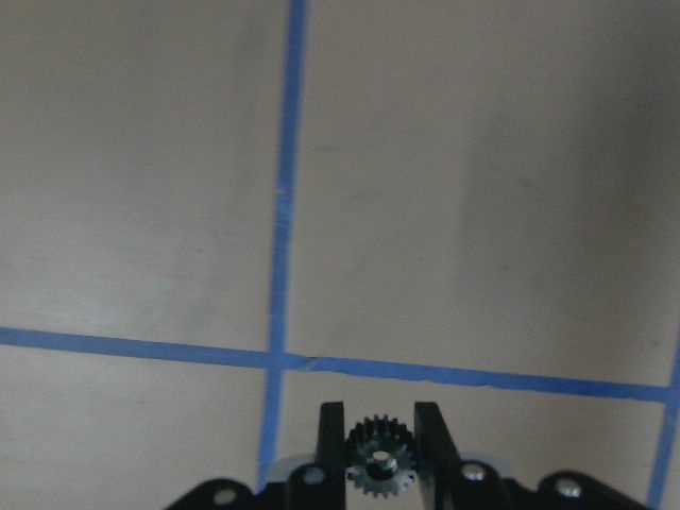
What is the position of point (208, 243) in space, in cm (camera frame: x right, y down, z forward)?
(-7.2, -0.6, 26.7)

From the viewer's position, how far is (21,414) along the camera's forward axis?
0.275 metres

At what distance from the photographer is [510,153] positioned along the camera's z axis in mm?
267

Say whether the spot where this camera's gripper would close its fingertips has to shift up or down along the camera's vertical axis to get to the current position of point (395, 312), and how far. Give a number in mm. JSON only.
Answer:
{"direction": "up", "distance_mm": 25}

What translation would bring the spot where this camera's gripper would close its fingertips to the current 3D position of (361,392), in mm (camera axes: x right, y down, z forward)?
(-1, 21, 122)

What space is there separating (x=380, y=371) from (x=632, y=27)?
230mm

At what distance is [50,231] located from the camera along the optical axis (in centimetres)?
26.2

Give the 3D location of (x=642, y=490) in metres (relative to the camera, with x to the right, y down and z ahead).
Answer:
(0.183, 0.144, 0.299)

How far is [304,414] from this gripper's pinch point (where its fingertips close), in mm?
131

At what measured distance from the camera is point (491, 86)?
0.262 meters

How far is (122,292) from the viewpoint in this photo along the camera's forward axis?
268 millimetres

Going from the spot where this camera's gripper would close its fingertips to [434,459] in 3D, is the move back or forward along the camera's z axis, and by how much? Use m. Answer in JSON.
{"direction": "back", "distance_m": 0.041}

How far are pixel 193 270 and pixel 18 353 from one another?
0.107 m

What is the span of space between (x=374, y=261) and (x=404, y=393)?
0.079 meters

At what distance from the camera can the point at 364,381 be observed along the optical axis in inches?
11.08

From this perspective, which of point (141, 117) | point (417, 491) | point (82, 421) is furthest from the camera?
point (82, 421)

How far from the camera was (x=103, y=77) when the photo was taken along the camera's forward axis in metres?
0.252

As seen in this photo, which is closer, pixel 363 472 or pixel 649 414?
pixel 363 472

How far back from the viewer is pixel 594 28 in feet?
0.853

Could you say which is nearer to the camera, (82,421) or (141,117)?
(141,117)

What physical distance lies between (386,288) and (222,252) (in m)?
0.092

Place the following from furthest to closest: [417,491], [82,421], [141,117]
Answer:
[82,421] → [141,117] → [417,491]

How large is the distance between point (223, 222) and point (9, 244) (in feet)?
0.375

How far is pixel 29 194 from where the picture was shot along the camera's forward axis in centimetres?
25.9

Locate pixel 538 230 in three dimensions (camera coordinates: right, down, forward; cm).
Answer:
(10.8, -1.4, 27.4)

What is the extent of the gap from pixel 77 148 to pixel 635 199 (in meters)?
0.303
